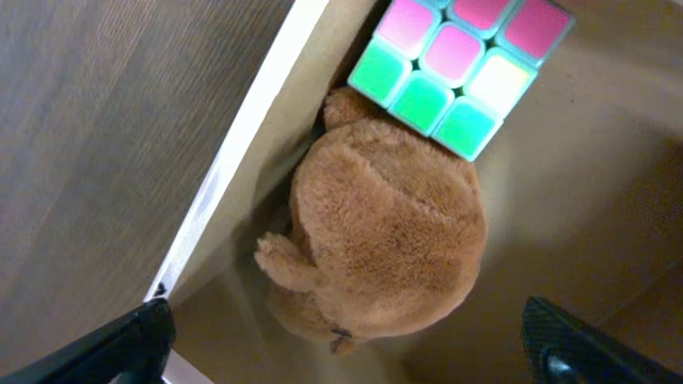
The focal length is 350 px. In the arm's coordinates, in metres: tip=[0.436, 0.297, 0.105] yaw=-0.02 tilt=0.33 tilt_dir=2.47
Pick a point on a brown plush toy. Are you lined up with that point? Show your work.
Brown plush toy: pixel (370, 270)
Spot straight below the gripper: (358, 275)
Offset right in the image ≈ 0.005 m
Offset up in the image ≈ 0.001 m
Image right, in the arm's axes = (cos(yaw), sin(yaw)) = (cos(-0.02), sin(-0.02)) = (1.000, -0.020)
Image up, in the arm's axes = (-sin(yaw), cos(yaw)) = (0.020, 1.000)
Move = offset right × image right + offset up × image up = 0.005 × (1.000, -0.020) + 0.001 × (0.020, 1.000) = (0.005, 0.001) m
New position = tip + move = (0.436, 0.297) + (0.005, 0.001) = (0.441, 0.298) m
Length of the move = √(0.005² + 0.001²) = 0.005 m
Lined up (within 0.02 m)? 0.005 < 0.02, so yes
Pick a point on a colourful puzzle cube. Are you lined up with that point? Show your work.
Colourful puzzle cube: pixel (428, 63)
Spot straight below the gripper: (358, 275)
Offset right in the image ≈ 0.019 m
Offset up in the image ≈ 0.071 m
Image right, in the arm's axes = (cos(yaw), sin(yaw)) = (cos(-0.02), sin(-0.02)) = (1.000, -0.020)
Image up, in the arm's axes = (-sin(yaw), cos(yaw)) = (0.020, 1.000)
Move = offset right × image right + offset up × image up = 0.019 × (1.000, -0.020) + 0.071 × (0.020, 1.000) = (0.020, 0.071) m
New position = tip + move = (0.436, 0.297) + (0.020, 0.071) = (0.456, 0.368) m
Length of the move = √(0.020² + 0.071²) = 0.074 m
Lined up (within 0.02 m)? 0.074 ≥ 0.02, so no
